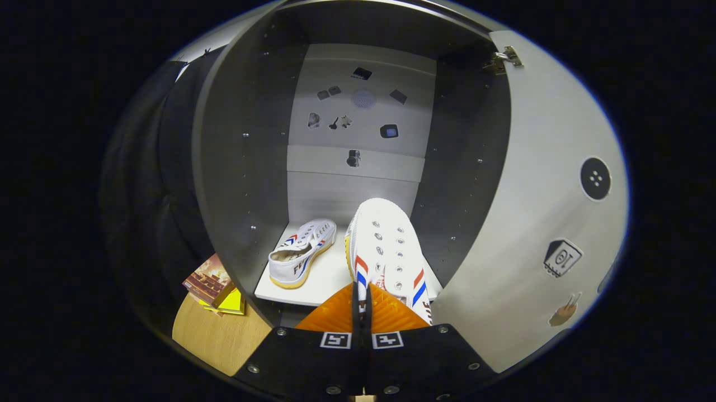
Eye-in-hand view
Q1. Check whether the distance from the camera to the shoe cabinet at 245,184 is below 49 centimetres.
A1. yes

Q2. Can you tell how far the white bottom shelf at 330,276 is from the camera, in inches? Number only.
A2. 12.5

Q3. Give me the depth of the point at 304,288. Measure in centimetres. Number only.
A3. 27.6

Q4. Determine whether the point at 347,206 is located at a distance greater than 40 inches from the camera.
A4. no

